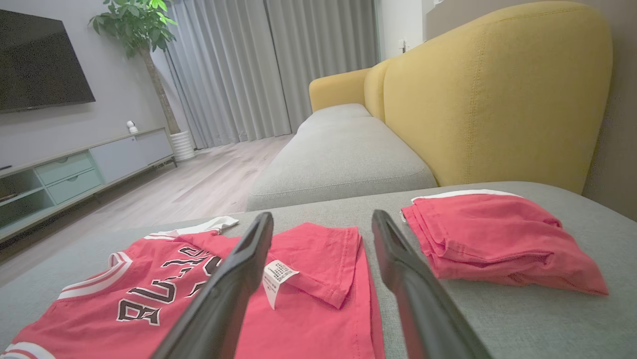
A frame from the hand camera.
Report the depth value at pixel <572, 223>. Measure in cm. Answer in a sentence.
It's roughly 30.6 cm from the lens.

At what distance from the camera does pixel <351, 208> appear? Measure in cm. Tell me briefly.
Looks like 43.6 cm.

dist pixel <351, 208> to pixel <492, 50>? Measure in cm. Tell me briefly.
About 42.3 cm apart.

What depth does the camera see pixel <409, 276> at? Measure in cm. Answer in a sentence.
Its depth is about 7.5 cm.

